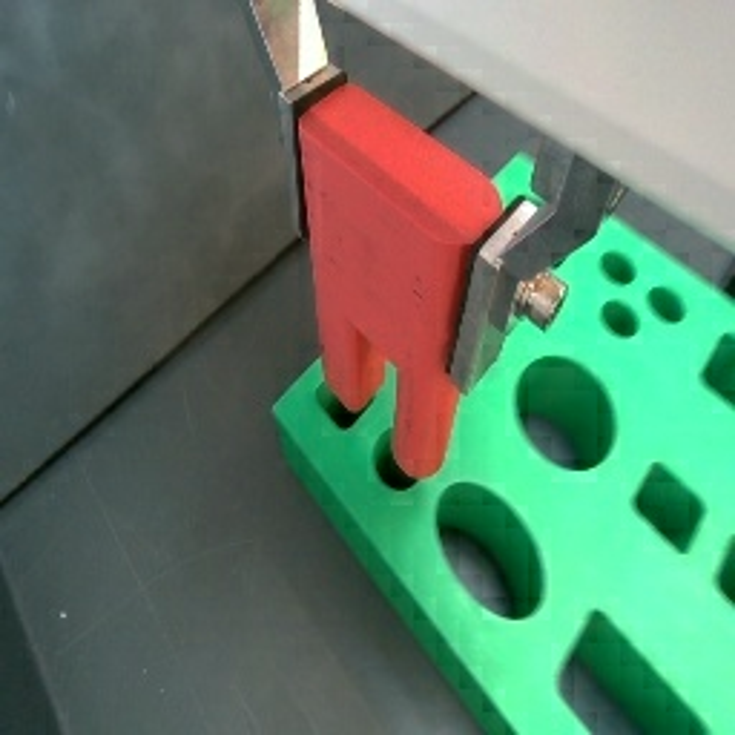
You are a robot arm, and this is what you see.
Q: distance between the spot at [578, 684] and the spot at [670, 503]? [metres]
Around 0.083 metres.

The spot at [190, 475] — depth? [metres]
I'd say 0.277 metres.

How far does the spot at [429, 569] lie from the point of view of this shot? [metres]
Somewhere near 0.202 metres.

